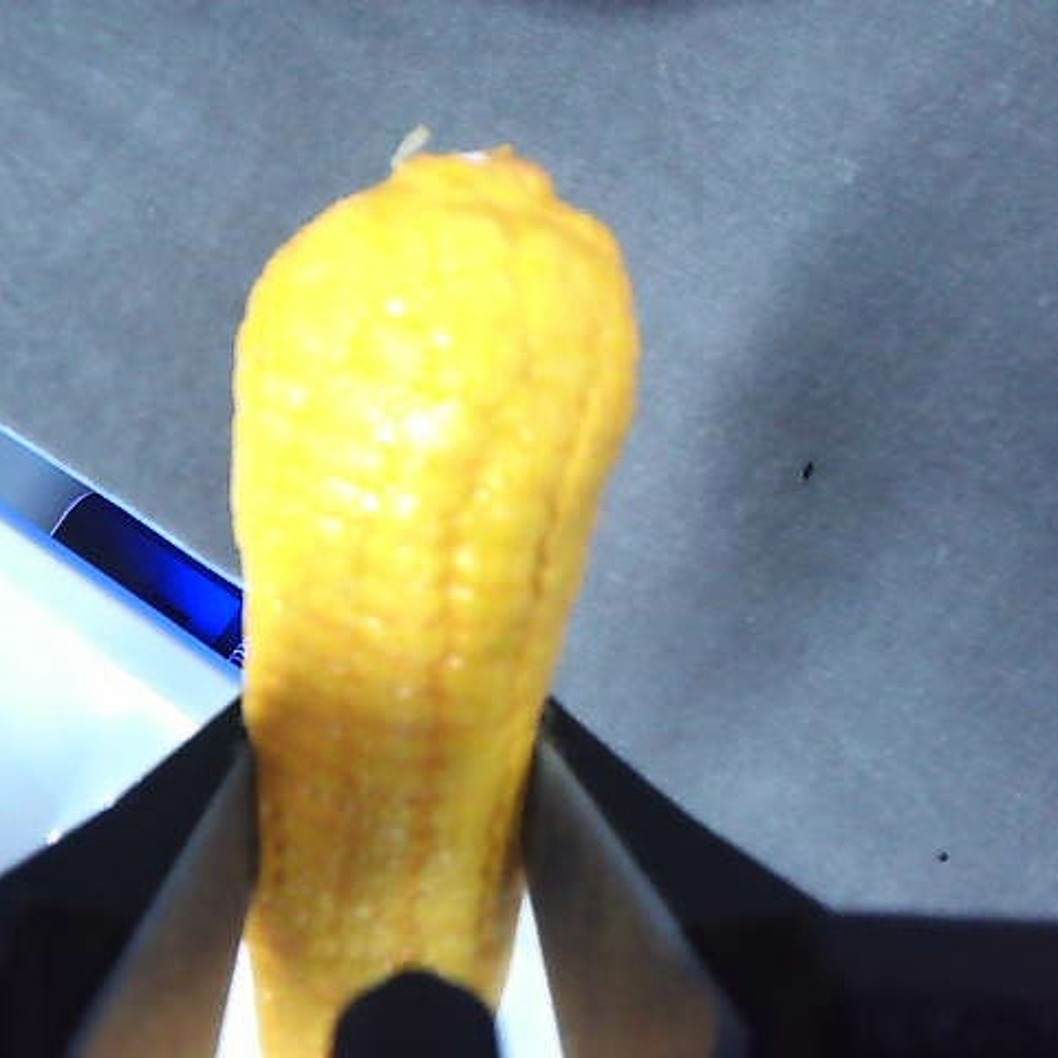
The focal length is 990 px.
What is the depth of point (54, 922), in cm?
6.4
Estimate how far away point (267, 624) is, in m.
0.104
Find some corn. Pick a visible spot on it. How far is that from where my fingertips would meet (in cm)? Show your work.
Where the fingertips would meet: at (411, 764), depth ≈ 12.3 cm
Corn: at (419, 598), depth ≈ 9.6 cm
Ahead = object depth − fingertip depth = 9.6 − 12.3 = -2.7 cm
Right of the fingertips ≈ 0.1 cm
Down from the fingertips ≈ -2.3 cm
Total distance = √(ahead² + right² + down²) = √((-2.7)² + 0.1² + (-2.3)²) = 3.5 cm
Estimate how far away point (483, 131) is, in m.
0.330
